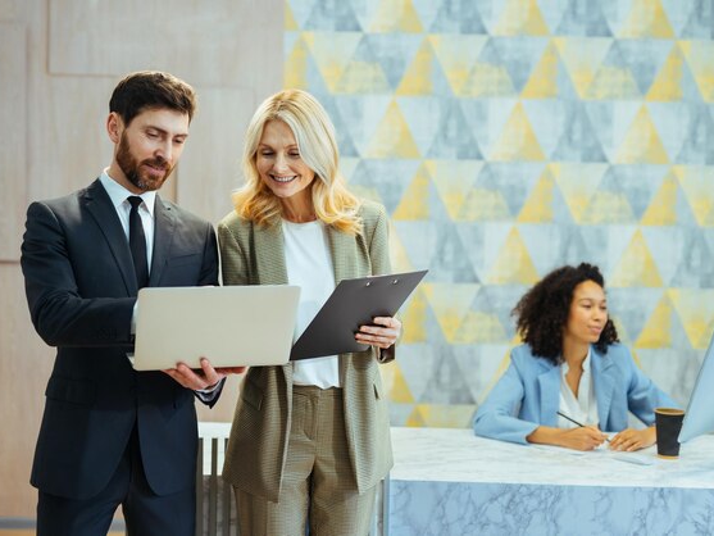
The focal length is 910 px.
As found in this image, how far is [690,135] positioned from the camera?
384cm

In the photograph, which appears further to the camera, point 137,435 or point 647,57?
point 647,57

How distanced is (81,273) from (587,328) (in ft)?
6.14

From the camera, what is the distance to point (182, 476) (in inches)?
72.0

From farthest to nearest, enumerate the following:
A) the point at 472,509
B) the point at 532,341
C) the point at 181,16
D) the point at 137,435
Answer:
1. the point at 181,16
2. the point at 532,341
3. the point at 472,509
4. the point at 137,435

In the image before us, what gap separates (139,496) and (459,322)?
7.42 ft

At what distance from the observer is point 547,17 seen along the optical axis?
378cm

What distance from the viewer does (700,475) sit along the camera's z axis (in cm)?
229

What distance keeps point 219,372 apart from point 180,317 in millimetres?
209

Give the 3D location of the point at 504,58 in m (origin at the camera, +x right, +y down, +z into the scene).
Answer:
(0.61, -0.87, 3.79)

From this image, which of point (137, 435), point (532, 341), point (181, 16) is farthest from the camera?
point (181, 16)

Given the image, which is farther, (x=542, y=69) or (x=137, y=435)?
(x=542, y=69)

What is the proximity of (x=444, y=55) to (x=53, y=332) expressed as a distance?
249 centimetres

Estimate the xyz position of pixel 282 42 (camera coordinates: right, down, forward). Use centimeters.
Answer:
(-31, -93, 375)

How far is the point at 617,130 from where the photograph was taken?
383cm

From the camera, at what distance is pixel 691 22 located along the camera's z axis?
3.82m

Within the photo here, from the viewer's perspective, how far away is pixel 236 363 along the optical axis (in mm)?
1740

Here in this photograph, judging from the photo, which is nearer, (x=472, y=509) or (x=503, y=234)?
(x=472, y=509)

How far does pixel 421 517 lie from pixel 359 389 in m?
0.43

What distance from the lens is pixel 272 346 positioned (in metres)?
1.73

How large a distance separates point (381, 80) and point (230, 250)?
1.96 metres

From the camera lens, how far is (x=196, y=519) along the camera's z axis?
209 centimetres

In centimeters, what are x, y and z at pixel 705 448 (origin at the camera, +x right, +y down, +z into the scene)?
(99, 51, 260)
